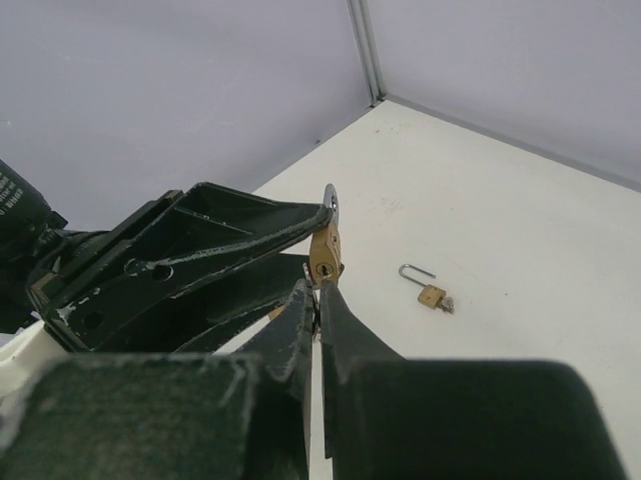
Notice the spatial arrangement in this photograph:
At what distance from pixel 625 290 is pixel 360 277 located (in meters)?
0.332

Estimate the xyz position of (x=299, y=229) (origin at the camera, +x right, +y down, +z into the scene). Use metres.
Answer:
(-0.010, -0.006, 0.184)

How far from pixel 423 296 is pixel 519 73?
396 mm

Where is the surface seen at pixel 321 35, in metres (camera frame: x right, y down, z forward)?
(-0.002, -0.434, 0.810)

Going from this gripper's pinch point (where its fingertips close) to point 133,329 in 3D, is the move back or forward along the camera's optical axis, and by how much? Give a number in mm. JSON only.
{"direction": "forward", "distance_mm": 38}

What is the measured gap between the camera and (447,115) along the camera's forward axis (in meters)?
0.796

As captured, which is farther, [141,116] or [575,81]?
[141,116]

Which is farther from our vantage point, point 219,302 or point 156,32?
point 156,32

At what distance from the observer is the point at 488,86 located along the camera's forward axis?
2.225 ft

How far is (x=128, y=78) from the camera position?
0.653 meters

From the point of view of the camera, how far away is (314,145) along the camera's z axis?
94.9cm

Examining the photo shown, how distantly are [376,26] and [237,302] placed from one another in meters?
0.803

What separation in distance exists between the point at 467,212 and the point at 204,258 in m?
0.520

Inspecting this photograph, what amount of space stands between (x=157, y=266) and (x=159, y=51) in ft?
2.057

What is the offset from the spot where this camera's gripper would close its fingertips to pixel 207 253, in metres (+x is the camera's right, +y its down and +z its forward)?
(-0.051, -0.013, 0.028)

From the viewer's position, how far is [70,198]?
0.697m

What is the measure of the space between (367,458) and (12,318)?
11.87 inches

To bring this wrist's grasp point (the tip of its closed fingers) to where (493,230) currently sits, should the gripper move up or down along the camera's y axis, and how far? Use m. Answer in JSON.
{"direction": "up", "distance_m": 0.036}

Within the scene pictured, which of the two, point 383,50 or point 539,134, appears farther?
point 383,50

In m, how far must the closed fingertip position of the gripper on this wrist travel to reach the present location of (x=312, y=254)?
0.036

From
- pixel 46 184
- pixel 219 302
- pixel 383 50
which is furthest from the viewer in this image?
pixel 383 50

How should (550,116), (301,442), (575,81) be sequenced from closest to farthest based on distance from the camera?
(301,442), (575,81), (550,116)

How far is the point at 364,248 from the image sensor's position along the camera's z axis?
0.623 metres

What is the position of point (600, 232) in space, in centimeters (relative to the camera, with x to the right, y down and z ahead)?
(37.6, -1.4, 52.1)

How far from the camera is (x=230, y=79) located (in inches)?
29.62

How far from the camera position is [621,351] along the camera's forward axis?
0.422 meters

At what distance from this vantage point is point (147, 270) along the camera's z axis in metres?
0.168
